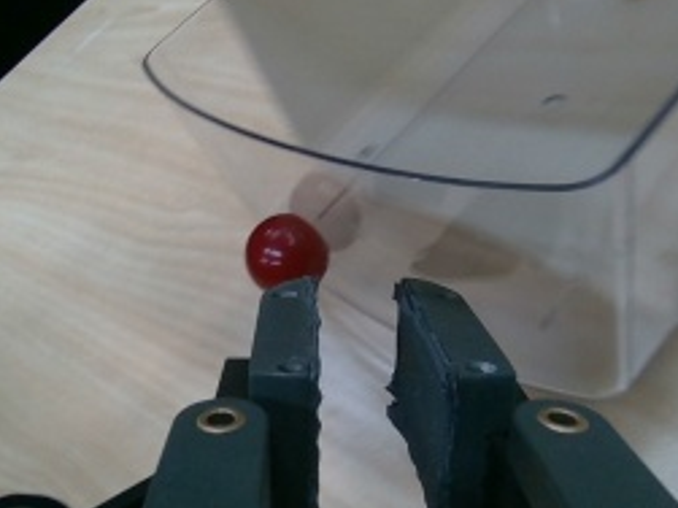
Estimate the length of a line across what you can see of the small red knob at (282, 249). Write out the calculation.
Real span ≈ 2.2 cm
Edges: (247, 257), (323, 240)
Span in the image = √((323 − 247)² + (257 − 240)²) = 78 px
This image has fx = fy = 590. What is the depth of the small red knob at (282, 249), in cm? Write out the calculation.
Distance = focal length × real span ÷ span in the image = 590 × 2.2 ÷ 78 = 16.6 cm
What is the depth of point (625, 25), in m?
0.199
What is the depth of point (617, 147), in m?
0.170
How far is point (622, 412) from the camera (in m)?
0.130
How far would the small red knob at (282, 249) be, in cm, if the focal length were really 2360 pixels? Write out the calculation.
Distance = focal length × real span ÷ span in the image = 2360 × 2.2 ÷ 78 = 66.6 cm
